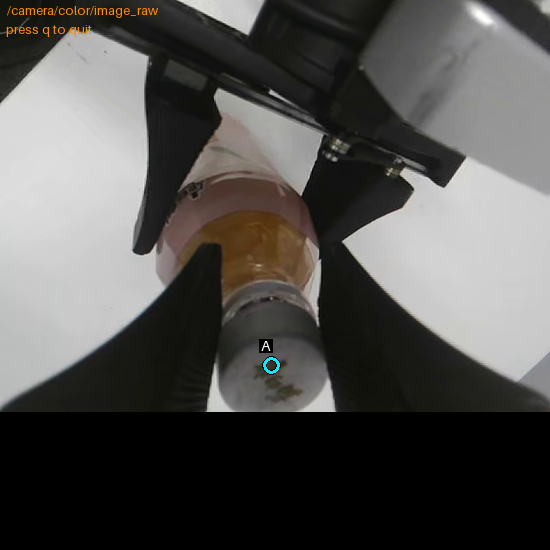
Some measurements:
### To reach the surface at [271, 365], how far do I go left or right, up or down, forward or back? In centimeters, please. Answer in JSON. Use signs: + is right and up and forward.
{"right_cm": -0.1, "up_cm": -0.4, "forward_cm": -2.7}

